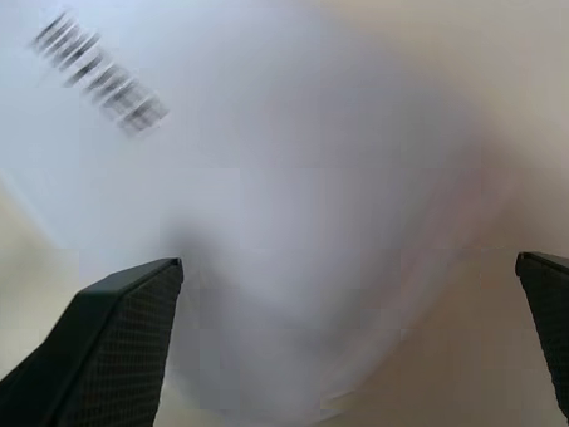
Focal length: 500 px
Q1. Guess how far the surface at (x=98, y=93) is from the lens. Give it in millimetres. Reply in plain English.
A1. The distance from the camera to the surface at (x=98, y=93) is 129 mm.

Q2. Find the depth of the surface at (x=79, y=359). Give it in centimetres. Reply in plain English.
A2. The z-distance from the camera to the surface at (x=79, y=359) is 6.3 cm.

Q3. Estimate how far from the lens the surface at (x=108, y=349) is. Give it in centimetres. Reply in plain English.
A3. In this image, the depth of the surface at (x=108, y=349) is roughly 6.9 cm.

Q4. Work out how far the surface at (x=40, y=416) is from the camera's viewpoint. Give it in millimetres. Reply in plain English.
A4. The camera sees the surface at (x=40, y=416) at a depth of 56 mm.

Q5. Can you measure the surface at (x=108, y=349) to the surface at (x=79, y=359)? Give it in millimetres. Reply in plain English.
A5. The estimated distance from the surface at (x=79, y=359) to the surface at (x=108, y=349) is 6 mm.

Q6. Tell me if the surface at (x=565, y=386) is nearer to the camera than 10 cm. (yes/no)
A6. yes

